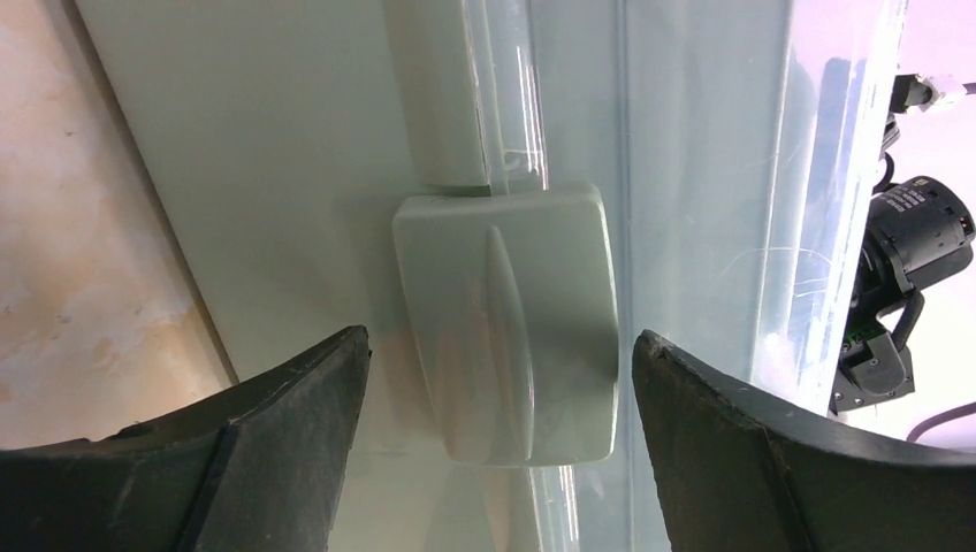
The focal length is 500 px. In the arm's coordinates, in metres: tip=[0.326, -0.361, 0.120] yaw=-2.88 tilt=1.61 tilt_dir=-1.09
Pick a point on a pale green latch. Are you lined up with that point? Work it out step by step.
Pale green latch: pixel (506, 334)
Where the gripper would land if lowered vertically: (400, 353)
Offset right in the image ≈ -0.012 m (measured parallel to the ground, though from here the point appears right of the landing spot)
Offset up in the image ≈ -0.010 m (measured parallel to the ground, though from here the point appears above the landing spot)
Image right, in the arm's axes = (cos(yaw), sin(yaw)) = (cos(-2.88), sin(-2.88)) = (-0.966, -0.259)
Image up, in the arm's axes = (-sin(yaw), cos(yaw)) = (0.259, -0.966)
Move = offset right × image right + offset up × image up = -0.012 × (-0.966, -0.259) + (-0.010) × (0.259, -0.966) = (0.009, 0.013) m
Target = tip + move = (0.326, -0.361) + (0.009, 0.013) = (0.335, -0.348) m
Distance to move = √(0.009² + 0.013²) = 0.016 m
Lined up (within 0.02 m)? 0.016 < 0.02, so yes
